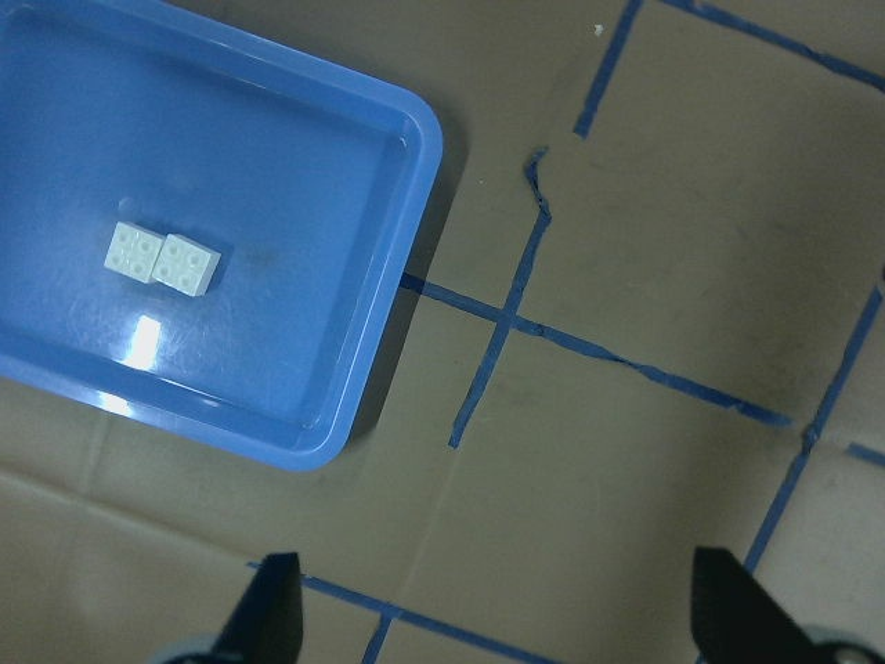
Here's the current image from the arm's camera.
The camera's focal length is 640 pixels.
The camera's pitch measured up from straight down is 8°.
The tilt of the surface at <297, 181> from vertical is 90°.
